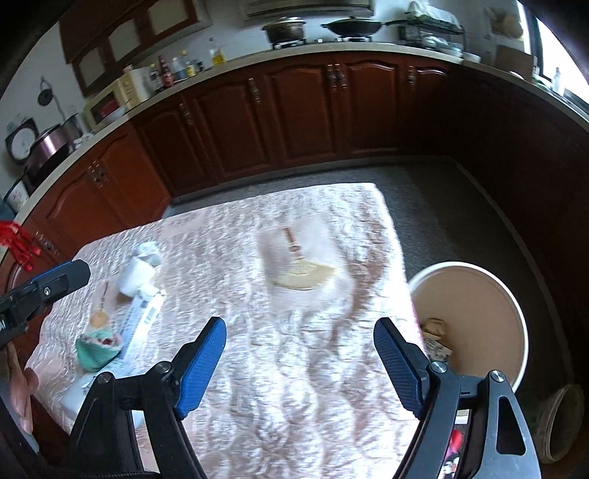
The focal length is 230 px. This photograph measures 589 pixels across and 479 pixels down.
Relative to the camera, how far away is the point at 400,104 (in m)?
0.970

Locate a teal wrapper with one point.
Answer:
[98, 346]

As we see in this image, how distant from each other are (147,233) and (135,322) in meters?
0.222

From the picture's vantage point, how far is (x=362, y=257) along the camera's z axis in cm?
26.6

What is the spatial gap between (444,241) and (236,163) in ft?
4.040

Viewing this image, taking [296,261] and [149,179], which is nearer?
[296,261]

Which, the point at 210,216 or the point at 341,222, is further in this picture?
the point at 210,216

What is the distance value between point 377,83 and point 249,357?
1.339 m

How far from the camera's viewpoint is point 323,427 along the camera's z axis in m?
0.148

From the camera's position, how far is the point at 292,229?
1.049 feet

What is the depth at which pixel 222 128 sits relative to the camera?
1079 mm

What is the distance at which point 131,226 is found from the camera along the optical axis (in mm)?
1019

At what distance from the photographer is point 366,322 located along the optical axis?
0.210m

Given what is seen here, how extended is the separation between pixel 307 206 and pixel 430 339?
40.6 cm

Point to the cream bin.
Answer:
(515, 316)

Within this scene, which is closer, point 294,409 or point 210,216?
point 294,409

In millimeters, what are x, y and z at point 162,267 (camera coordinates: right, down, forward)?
(-223, 10, 331)

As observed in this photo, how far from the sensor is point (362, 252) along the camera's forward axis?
26.9cm

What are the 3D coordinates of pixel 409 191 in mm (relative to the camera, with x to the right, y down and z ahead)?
(649, -399, 1142)

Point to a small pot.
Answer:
(559,420)

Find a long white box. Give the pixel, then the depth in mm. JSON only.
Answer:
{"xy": [144, 324], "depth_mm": 254}
